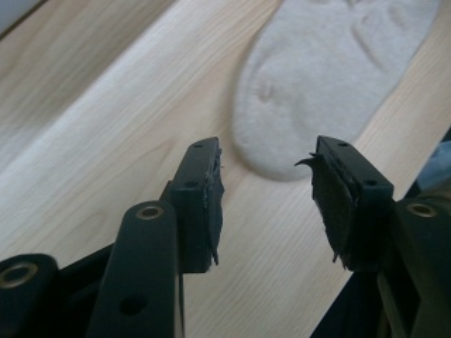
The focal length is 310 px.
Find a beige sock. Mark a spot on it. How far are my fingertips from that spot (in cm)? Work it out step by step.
Where the fingertips would meet: at (260, 155), depth ≈ 10.8 cm
Beige sock: at (337, 45), depth ≈ 18.7 cm
Forward = object depth - fingertip depth = 18.7 - 10.8 = 7.9 cm
Right of the fingertips ≈ 5.1 cm
Down from the fingertips ≈ -7.1 cm
Straight-line distance = √(forward² + right² + down²) = √(7.9² + 5.1² + (-7.1)²) = 11.8 cm
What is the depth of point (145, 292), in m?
0.05
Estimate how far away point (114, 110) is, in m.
0.16
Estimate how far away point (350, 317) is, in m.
0.25
